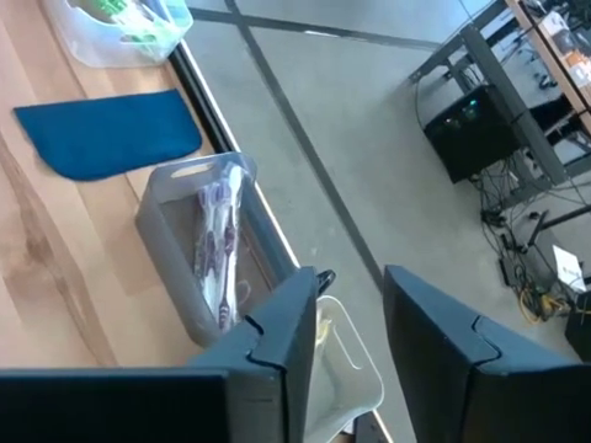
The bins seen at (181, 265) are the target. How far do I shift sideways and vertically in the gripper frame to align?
152 mm left, 132 mm down
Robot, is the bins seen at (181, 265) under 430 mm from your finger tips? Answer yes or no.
yes
